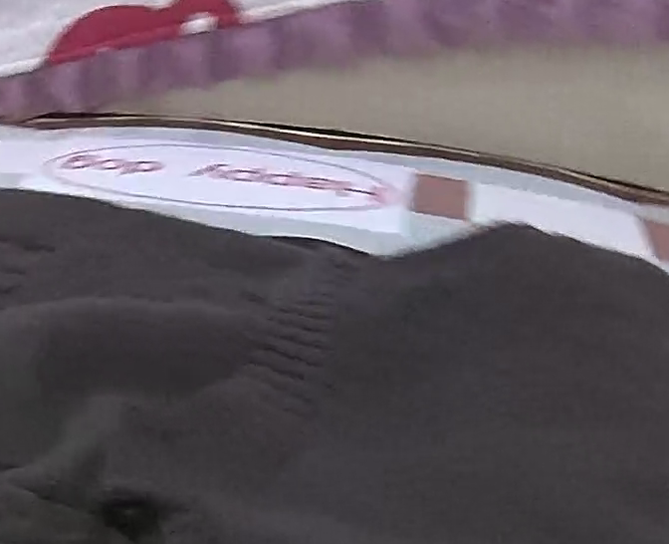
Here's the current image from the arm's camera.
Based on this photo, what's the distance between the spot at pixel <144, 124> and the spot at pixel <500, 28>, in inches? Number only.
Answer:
12
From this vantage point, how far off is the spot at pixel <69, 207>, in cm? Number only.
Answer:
46
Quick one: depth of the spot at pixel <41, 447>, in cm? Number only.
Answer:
28
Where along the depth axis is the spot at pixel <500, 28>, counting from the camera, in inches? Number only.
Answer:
21
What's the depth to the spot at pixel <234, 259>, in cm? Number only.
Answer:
41
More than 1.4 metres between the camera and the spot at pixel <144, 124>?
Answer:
no
